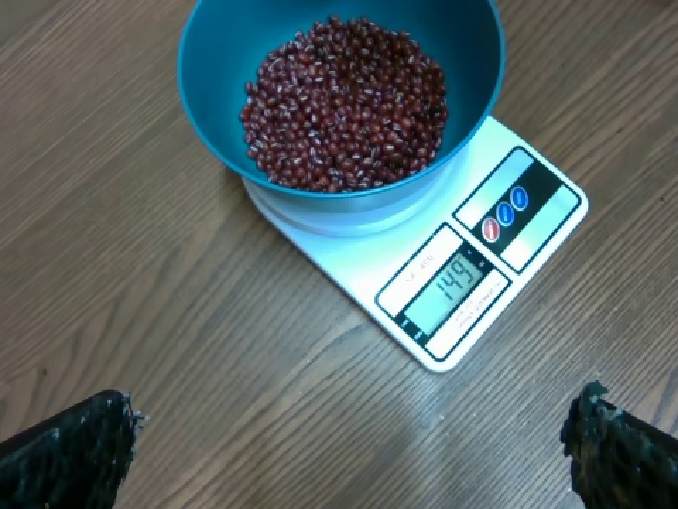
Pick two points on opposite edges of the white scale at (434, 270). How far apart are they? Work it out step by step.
Real span ~ 15.0 cm
Opposite edges: (338, 284), (493, 119)
Span in the image = sqrt((493 - 338)**2 + (284 - 119)**2) = 226 px
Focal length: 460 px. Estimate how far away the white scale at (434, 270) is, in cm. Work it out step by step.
Depth = focal length * real span / span in the image = 460 * 15.0 / 226 = 30.5 cm
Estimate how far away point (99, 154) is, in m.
0.342
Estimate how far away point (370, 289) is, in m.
0.278
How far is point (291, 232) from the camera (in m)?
0.289
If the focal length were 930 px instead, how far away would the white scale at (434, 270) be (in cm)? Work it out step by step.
Depth = focal length * real span / span in the image = 930 * 15.0 / 226 = 61.7 cm
